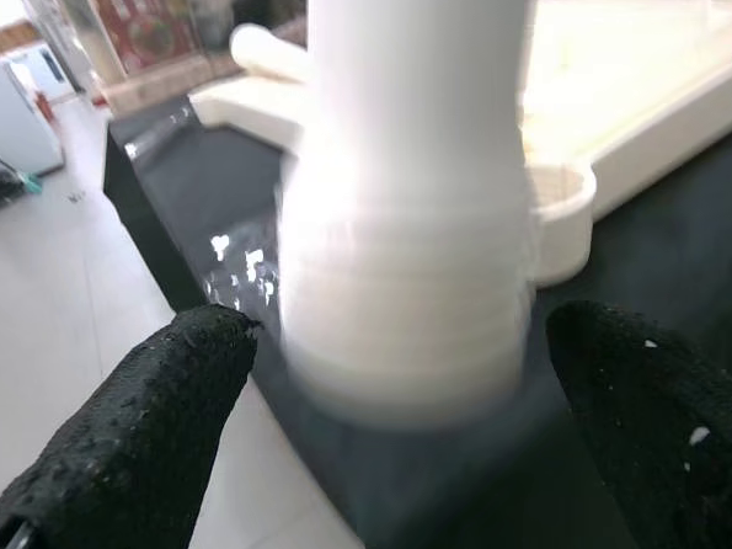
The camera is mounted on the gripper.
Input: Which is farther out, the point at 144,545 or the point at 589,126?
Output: The point at 589,126 lies farther out.
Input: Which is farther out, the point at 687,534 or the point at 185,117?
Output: The point at 185,117 lies farther out.
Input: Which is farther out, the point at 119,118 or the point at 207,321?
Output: The point at 119,118 lies farther out.
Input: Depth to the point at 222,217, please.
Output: Around 0.378 m.
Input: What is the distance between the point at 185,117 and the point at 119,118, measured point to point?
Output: It's about 0.216 m.
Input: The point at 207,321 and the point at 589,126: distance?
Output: Just about 0.246 m.
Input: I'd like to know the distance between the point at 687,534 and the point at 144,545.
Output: approx 0.068 m
